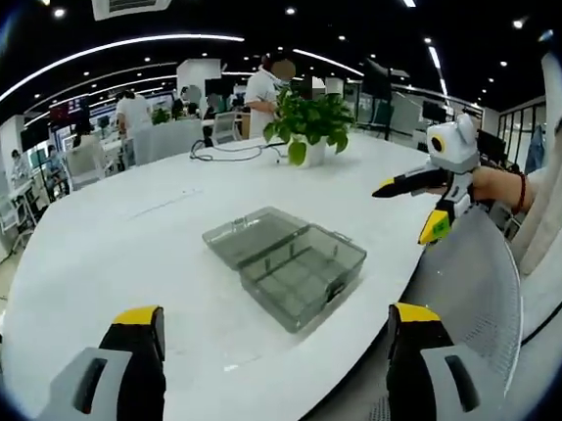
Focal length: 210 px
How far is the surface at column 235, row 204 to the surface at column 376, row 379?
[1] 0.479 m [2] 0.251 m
1
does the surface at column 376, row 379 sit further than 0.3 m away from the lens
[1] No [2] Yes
1
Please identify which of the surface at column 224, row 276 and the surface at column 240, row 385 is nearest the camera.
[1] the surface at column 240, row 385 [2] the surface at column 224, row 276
1
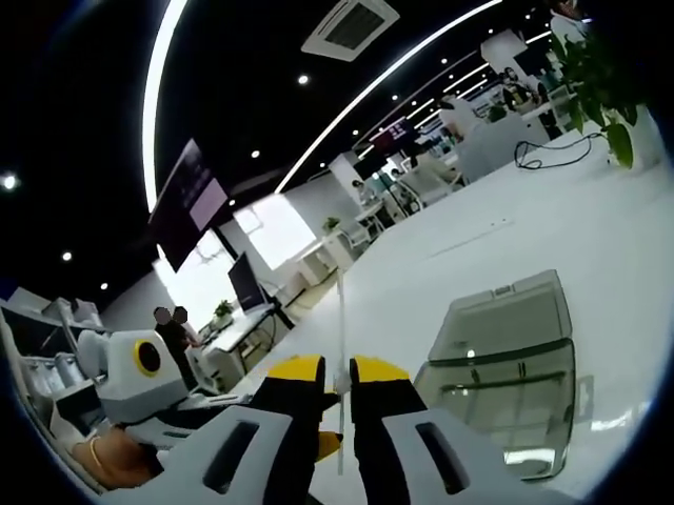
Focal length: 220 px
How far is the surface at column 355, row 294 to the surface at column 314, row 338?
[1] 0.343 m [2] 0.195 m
2
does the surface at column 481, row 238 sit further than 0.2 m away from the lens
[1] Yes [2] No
1
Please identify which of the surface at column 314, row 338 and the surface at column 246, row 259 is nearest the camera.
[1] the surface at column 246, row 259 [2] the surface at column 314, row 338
2
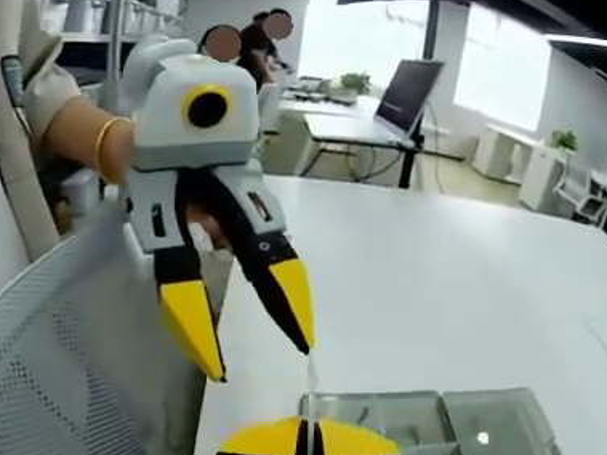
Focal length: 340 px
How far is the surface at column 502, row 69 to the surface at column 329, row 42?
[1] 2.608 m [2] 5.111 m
1
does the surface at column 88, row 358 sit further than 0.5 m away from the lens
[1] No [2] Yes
1
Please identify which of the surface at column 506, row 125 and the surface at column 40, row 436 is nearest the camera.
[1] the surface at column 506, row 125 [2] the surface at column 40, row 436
2
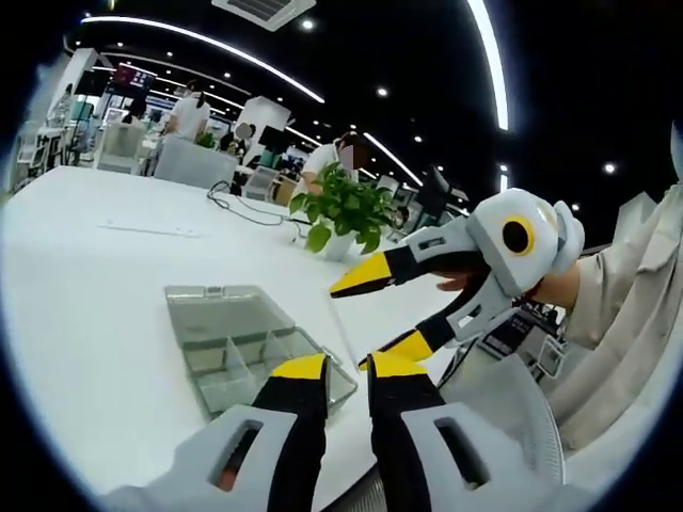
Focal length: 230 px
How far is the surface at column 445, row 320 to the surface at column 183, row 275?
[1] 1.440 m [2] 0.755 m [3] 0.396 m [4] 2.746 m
3
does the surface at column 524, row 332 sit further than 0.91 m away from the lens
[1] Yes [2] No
1
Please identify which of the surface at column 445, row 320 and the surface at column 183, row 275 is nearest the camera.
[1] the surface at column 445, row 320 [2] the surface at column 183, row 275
1
